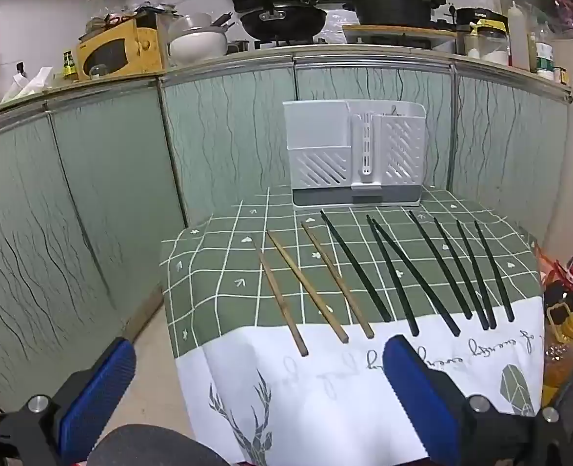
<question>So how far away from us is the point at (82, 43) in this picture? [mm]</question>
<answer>933</answer>
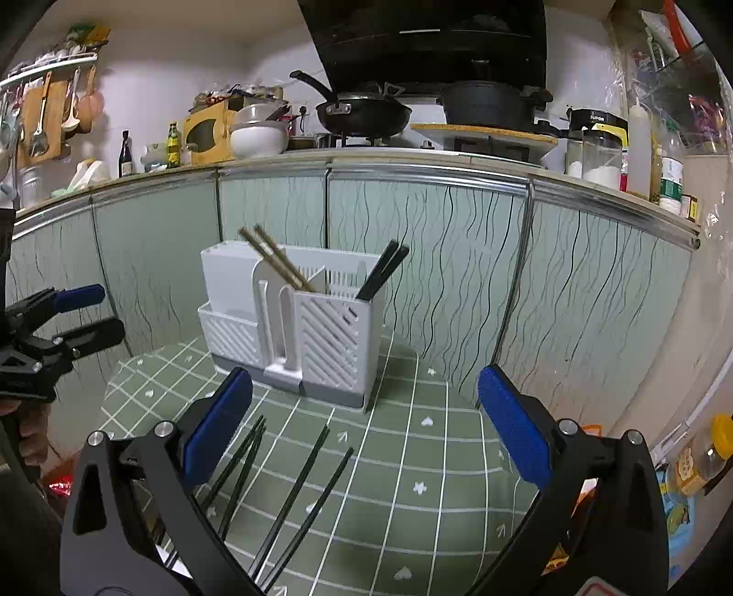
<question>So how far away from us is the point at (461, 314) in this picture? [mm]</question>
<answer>596</answer>
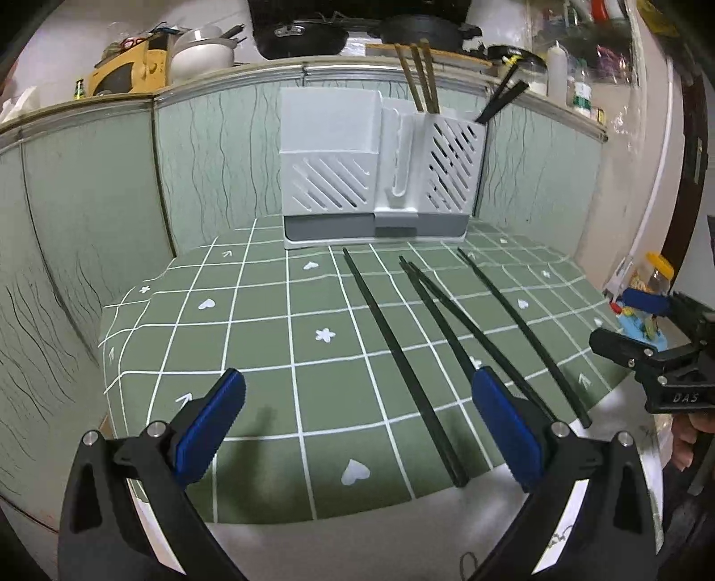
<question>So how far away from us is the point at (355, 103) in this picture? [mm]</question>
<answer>240</answer>
